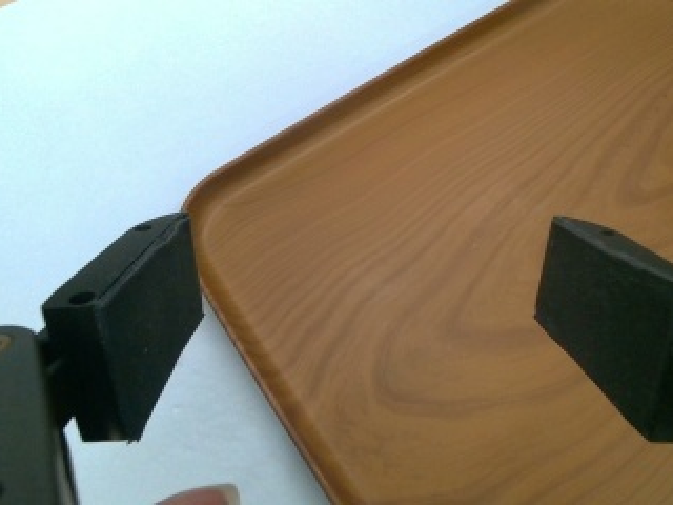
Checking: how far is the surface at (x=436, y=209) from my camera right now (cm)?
approximately 21.4 centimeters
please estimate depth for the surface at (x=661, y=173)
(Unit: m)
approximately 0.213 meters
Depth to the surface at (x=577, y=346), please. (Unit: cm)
approximately 9.5 centimeters
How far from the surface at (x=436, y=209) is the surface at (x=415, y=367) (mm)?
approximately 75 millimeters
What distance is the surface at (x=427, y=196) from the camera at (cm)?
approximately 21.7 centimeters
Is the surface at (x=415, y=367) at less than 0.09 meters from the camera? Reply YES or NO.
NO
